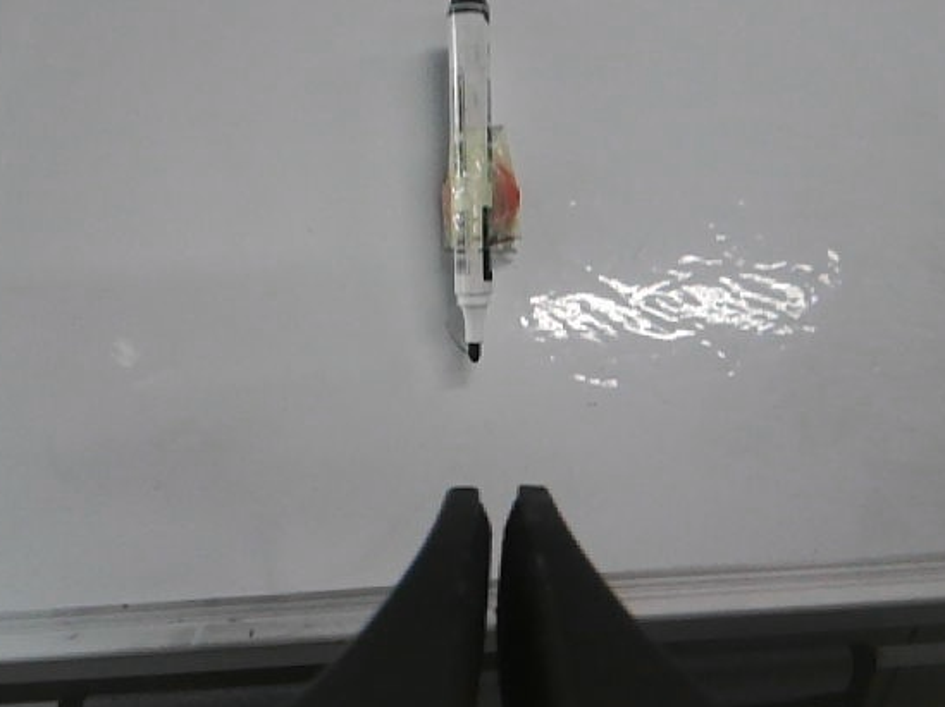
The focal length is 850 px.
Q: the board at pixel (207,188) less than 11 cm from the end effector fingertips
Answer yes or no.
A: No
